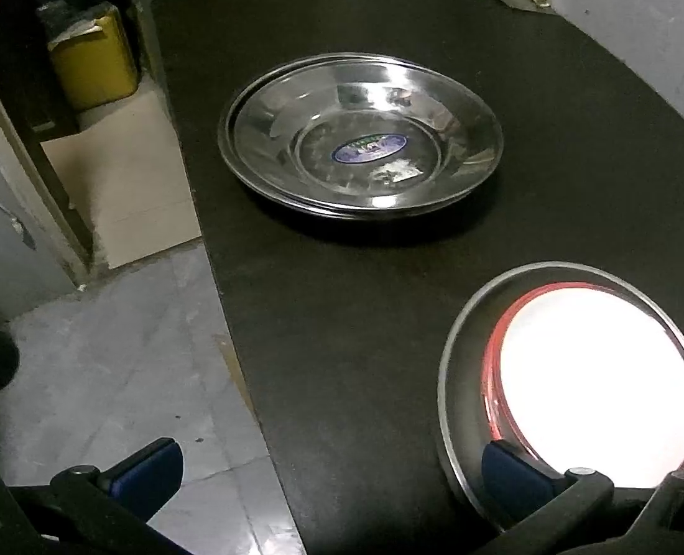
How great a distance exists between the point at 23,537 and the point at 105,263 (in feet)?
4.166

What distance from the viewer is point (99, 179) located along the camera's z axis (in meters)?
1.354

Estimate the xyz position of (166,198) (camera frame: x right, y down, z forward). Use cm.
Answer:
(-51.6, -24.3, 130.3)

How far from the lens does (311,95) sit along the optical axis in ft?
1.003

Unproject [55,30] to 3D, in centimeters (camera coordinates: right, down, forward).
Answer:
(-97.3, -89.5, 122.7)

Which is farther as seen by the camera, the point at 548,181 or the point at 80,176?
the point at 80,176

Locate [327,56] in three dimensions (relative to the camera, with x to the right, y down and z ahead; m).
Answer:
(-0.010, -0.163, 0.315)

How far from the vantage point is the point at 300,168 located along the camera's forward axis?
27.2cm

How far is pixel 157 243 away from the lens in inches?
47.65

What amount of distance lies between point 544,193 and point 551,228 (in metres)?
0.031

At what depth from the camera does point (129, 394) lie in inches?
38.43

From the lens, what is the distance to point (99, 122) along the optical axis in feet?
5.053

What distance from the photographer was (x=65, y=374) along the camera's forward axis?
99.7 centimetres

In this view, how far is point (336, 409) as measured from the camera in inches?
8.06

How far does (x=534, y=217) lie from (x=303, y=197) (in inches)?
5.83

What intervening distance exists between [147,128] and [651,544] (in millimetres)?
1716

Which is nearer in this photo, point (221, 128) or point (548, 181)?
point (221, 128)

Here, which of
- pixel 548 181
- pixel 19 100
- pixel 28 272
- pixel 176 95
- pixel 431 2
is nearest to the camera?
pixel 548 181

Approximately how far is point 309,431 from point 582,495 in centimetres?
13.6

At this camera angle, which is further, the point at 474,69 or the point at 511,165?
the point at 474,69

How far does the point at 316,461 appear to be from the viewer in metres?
0.191

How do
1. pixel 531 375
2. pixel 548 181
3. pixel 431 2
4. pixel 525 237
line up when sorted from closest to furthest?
pixel 531 375 → pixel 525 237 → pixel 548 181 → pixel 431 2

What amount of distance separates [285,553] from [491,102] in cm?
85.5
